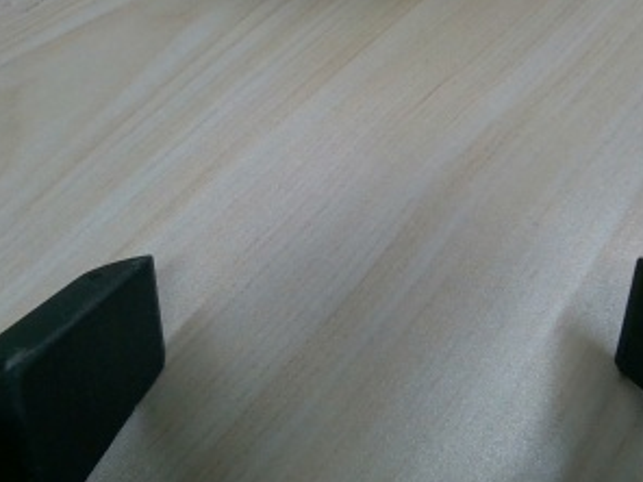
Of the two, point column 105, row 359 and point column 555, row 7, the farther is point column 555, row 7.
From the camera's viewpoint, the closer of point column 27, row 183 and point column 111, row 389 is point column 111, row 389.
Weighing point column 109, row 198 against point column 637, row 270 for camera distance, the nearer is point column 637, row 270.
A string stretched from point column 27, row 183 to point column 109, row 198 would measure 2.3 cm.
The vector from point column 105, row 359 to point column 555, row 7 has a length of 15.7 cm.
